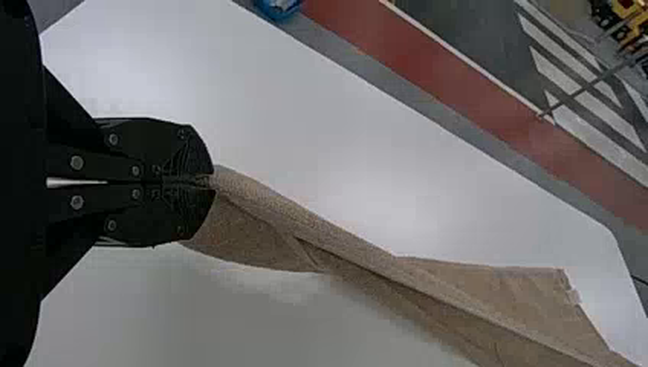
what's the real distance point (622, 161) to point (518, 144)
(in feet)
7.4
Out of point (518, 144) and point (622, 161), which one is the farther away?
point (622, 161)
distance camera point (524, 23)
(in feet)
15.9
